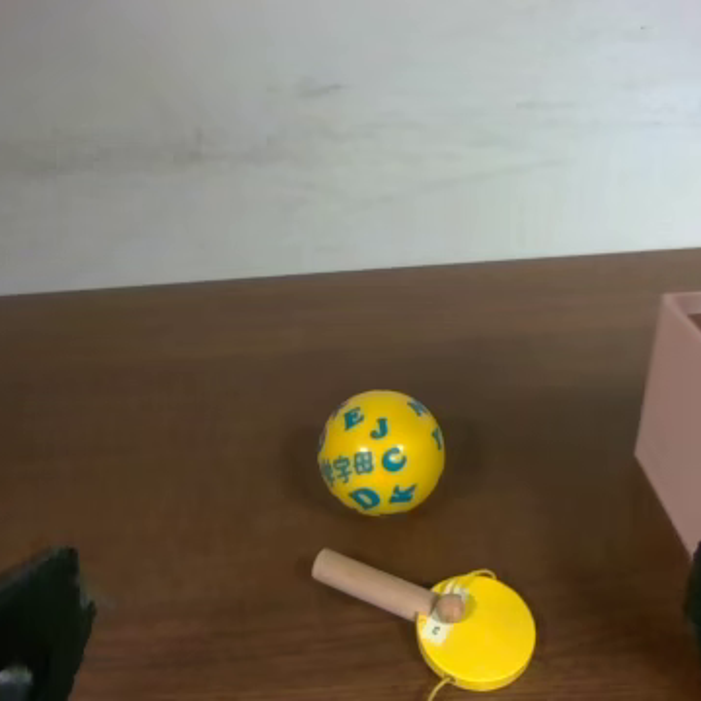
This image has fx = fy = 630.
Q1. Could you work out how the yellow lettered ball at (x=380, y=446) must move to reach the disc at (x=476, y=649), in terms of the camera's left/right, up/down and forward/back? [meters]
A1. Right by 0.040 meters, down by 0.073 meters and back by 0.064 meters.

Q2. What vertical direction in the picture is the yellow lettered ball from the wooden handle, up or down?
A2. Up.

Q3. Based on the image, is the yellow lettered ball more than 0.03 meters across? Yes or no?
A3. Yes.

